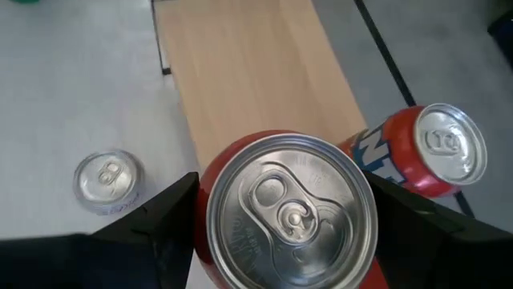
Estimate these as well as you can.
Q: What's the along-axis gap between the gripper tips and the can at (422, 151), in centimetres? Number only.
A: 5.6
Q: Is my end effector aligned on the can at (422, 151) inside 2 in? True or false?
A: False.
